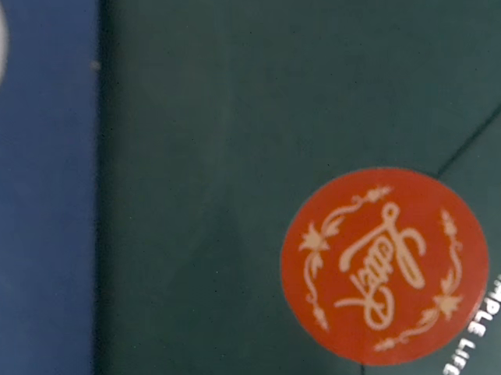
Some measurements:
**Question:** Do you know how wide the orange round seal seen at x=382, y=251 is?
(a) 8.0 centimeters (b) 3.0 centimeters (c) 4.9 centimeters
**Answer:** b

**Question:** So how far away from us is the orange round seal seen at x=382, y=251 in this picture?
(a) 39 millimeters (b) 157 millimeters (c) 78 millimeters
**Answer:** c

